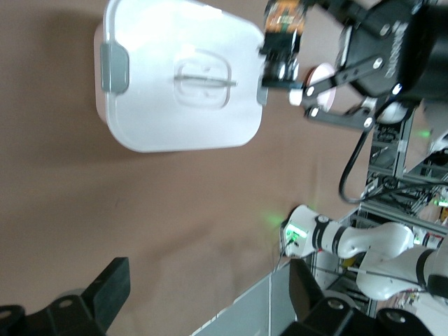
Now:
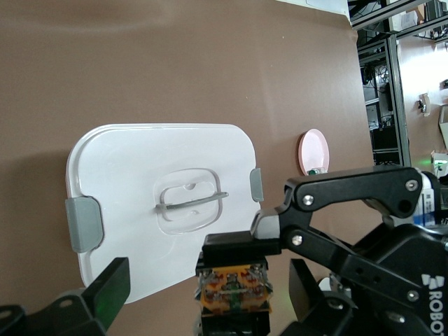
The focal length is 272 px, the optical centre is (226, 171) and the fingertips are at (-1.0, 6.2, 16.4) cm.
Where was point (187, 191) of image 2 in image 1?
[202, 72]
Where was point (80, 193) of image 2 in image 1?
[114, 40]
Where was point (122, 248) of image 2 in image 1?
[141, 101]
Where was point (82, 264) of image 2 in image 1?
[108, 107]
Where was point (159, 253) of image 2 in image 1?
[170, 117]
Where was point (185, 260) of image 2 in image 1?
[188, 133]
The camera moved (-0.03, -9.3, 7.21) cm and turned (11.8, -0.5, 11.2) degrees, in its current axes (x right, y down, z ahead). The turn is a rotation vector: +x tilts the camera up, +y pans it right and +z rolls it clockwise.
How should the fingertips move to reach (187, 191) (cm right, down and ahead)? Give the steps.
In image 1: (202, 72)
Lens distortion: small
Without the rotation = (202, 72) rotated by (-11.8, 0.5, -11.2) degrees = (193, 137)
Shift in y = 137 - 191 = -54 px
Pixels from centre = 137 - 171 = -34 px
Depth = (focal length * move down - pixels from centre * move ahead) / shift = (272 * (-9.3) - (-34) * 7.21) / (-54) = (-2529.6 - (-245.14)) / (-54) = -2284.46 / (-54) = 42.3 cm
Right of the camera = (x - centre x) * depth / focal length = (187 - 226) * 42.3 / 272 = -6.1 cm
Down from the camera = (y - centre y) * depth / focal length = (191 - 171) * 42.3 / 272 = 3.1 cm
From the fingertips = (right, down, depth) - fingertips = (-6.1, 3.1, 42.3) - (-1.0, 6.2, 16.4) = (-5.1, -3.1, 25.9) cm
Between the fingers? no
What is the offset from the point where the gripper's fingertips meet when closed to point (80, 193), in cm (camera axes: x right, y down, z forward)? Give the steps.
In image 1: (114, 40)
Lens distortion: small
Without the rotation = (114, 40) rotated by (-11.8, 0.5, -11.2) degrees = (107, 125)
Shift in y = 125 - 193 = -68 px
Pixels from centre = 125 - 171 = -46 px
Depth = (focal length * move down - pixels from centre * move ahead) / shift = (272 * (-9.3) - (-46) * 7.21) / (-68) = (-2529.6 - (-331.66)) / (-68) = -2197.94 / (-68) = 32.3 cm
Right of the camera = (x - centre x) * depth / focal length = (80 - 226) * 32.3 / 272 = -17.3 cm
Down from the camera = (y - centre y) * depth / focal length = (193 - 171) * 32.3 / 272 = 2.6 cm
From the fingertips = (right, down, depth) - fingertips = (-17.3, 2.6, 32.3) - (-1.0, 6.2, 16.4) = (-16.3, -3.6, 15.9) cm
Between the fingers? no
